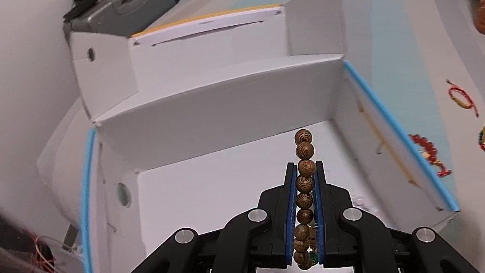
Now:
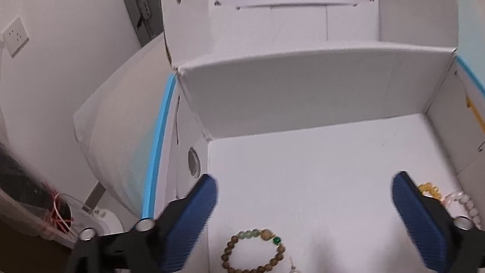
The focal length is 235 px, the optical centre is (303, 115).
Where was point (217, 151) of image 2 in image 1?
[146, 181]
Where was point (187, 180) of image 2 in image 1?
[117, 211]
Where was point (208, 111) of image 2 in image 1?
[128, 151]
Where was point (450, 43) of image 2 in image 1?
[338, 50]
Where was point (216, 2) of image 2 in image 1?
[135, 43]
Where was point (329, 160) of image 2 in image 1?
[234, 180]
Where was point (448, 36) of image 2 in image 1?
[336, 44]
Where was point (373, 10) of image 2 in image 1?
[280, 23]
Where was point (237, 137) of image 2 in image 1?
[158, 167]
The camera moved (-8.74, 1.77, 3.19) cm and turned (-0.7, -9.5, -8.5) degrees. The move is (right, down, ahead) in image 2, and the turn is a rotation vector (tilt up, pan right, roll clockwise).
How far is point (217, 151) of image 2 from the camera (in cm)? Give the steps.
In image 1: (146, 181)
Lens distortion: too large to triangulate
Depth by eye ≈ 28.7 cm
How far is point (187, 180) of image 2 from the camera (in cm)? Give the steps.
In image 1: (117, 211)
Lens distortion: too large to triangulate
Depth by eye ≈ 20.4 cm
